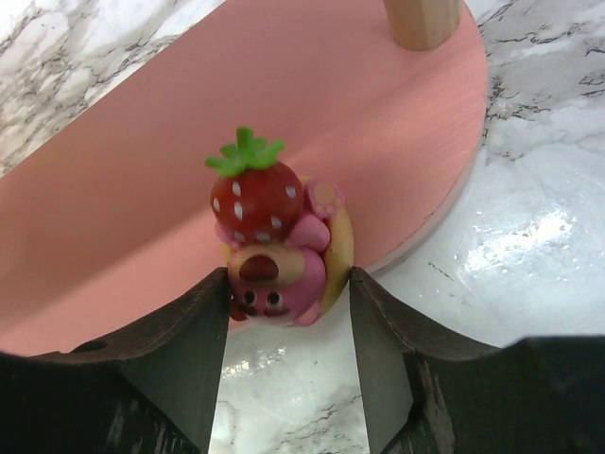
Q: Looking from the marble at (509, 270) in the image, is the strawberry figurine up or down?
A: up
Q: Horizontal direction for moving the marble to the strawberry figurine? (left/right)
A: left
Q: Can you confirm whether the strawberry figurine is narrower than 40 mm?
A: yes
